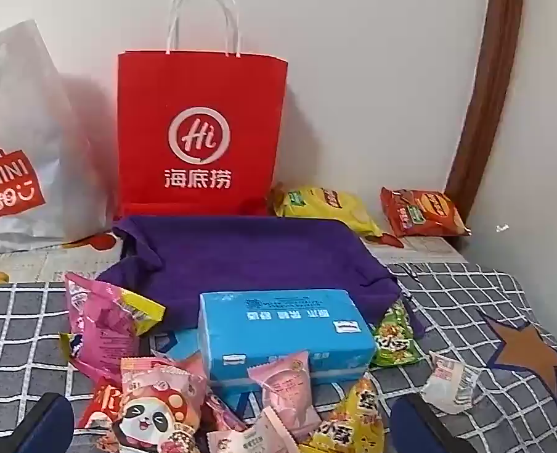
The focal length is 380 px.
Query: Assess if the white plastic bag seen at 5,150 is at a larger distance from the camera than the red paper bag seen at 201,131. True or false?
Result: false
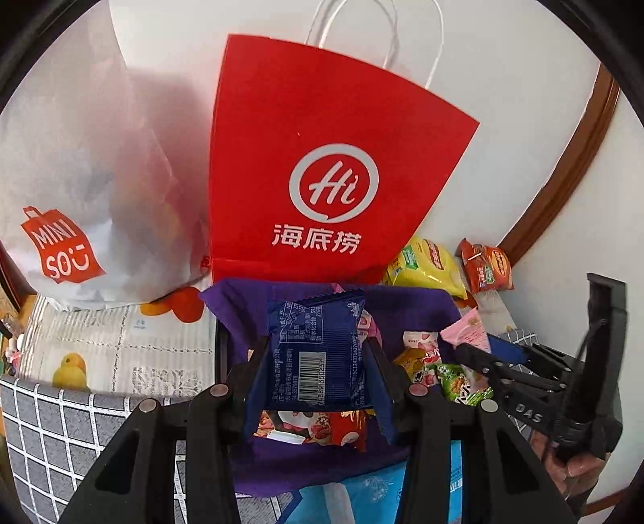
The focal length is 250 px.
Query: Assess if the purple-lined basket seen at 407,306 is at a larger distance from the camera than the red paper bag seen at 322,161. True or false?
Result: true
